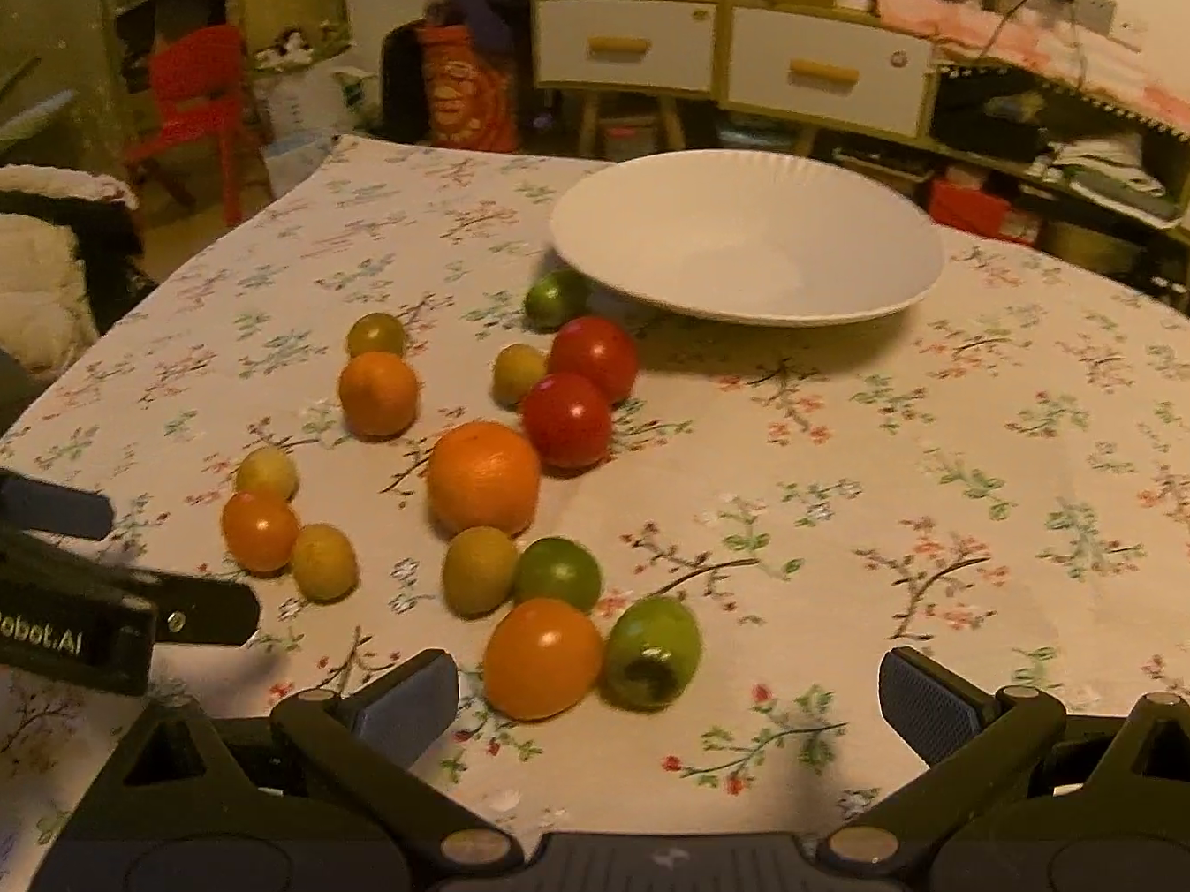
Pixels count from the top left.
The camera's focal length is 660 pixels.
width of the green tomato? The true width of the green tomato is 27 mm.
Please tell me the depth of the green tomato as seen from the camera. The green tomato appears at a camera distance of 176 mm.
